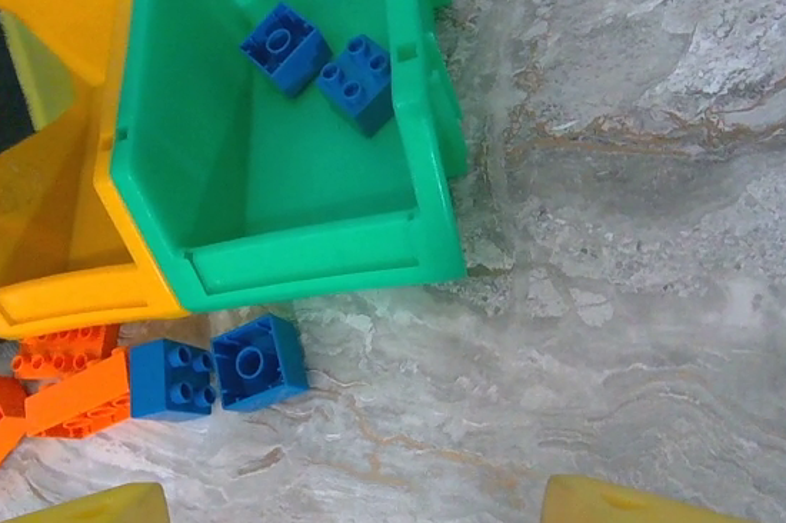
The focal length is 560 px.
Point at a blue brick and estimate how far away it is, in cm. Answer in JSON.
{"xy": [259, 355], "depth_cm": 23.8}
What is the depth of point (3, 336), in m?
0.282
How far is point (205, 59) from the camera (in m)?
0.258
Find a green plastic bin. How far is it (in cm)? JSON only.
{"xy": [259, 200], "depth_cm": 27.3}
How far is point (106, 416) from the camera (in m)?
0.272
